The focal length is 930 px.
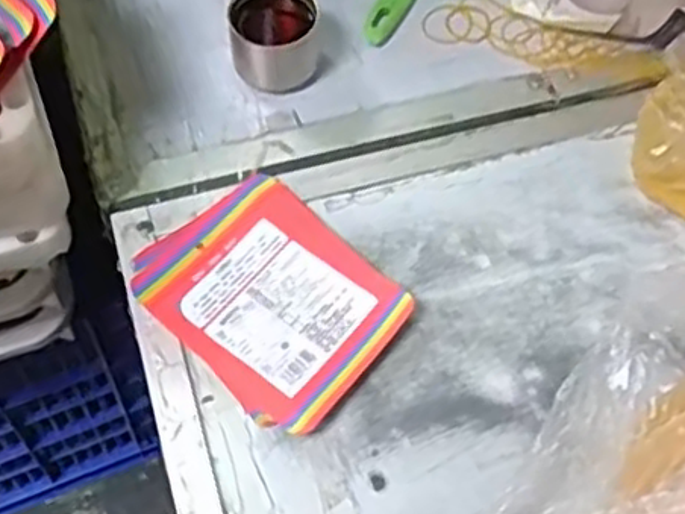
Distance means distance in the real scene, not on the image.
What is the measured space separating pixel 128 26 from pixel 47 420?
1.568 feet

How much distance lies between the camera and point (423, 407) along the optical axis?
548 millimetres

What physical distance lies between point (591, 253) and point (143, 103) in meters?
0.318

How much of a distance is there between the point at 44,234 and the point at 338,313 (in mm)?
195

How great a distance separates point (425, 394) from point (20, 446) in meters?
0.612

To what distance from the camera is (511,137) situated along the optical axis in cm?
65.1

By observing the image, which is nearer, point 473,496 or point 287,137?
point 473,496

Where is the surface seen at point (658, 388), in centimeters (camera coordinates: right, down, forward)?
(16.3, 6.8, 49.0)

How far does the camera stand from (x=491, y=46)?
0.687 meters

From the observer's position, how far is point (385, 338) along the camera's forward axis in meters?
0.557

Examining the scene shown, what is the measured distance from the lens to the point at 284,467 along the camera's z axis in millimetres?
529

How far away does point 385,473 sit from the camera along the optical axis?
52.9cm

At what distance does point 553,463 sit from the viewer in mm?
486

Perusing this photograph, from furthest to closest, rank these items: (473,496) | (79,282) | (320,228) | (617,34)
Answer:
(79,282)
(617,34)
(320,228)
(473,496)

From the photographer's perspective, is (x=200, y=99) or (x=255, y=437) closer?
(x=255, y=437)

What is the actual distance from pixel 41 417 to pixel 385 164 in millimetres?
529

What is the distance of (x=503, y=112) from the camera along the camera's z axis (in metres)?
0.661

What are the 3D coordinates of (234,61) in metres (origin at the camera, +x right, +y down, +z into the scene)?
(-0.076, -0.137, 0.655)

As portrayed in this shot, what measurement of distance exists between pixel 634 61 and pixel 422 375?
284mm

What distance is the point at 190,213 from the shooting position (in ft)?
1.993

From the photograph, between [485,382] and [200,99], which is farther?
[200,99]

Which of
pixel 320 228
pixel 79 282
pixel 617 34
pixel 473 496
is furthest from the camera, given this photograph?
pixel 79 282

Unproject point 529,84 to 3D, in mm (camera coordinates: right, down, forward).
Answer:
(131, -121, 672)
